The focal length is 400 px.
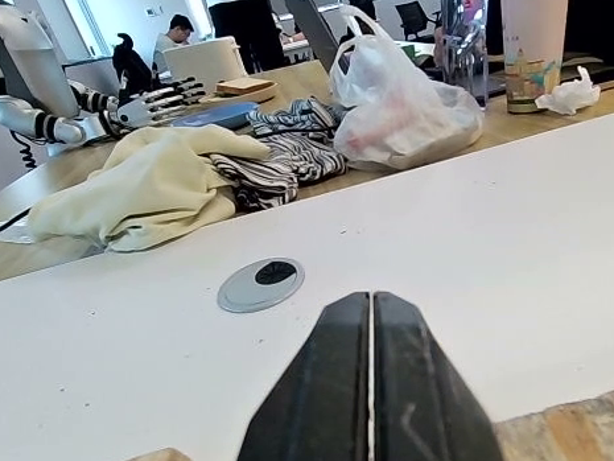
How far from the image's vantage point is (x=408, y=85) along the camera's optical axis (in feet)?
1.426

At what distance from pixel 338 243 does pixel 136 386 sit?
15.3cm

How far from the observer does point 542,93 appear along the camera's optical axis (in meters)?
0.502

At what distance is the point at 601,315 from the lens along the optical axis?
0.558 ft

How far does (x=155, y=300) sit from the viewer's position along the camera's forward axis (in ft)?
0.950

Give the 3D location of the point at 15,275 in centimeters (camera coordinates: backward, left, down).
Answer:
(-39.8, 26.2, 4.2)

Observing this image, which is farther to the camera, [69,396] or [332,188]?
[332,188]

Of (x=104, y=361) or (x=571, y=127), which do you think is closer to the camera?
(x=104, y=361)

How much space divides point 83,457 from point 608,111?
57.3 centimetres

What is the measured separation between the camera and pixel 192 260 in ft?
1.072

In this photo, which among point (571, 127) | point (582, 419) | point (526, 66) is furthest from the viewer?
point (526, 66)

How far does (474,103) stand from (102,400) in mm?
449

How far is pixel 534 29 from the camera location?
491 millimetres

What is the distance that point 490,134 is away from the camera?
0.480 meters

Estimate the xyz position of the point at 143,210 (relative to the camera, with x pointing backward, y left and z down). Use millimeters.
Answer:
(-375, 141, -16)

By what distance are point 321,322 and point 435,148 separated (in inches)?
15.50

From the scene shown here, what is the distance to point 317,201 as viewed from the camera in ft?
1.195

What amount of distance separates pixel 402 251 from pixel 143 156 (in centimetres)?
25.8

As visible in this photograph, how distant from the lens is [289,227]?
0.334 m

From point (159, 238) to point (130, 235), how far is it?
2.6 cm

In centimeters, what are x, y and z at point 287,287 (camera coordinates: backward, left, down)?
(-26.0, 1.2, 3.7)

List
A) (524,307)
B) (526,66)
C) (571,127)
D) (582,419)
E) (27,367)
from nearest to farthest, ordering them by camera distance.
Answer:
(582,419), (524,307), (27,367), (571,127), (526,66)

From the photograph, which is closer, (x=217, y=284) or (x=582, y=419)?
(x=582, y=419)
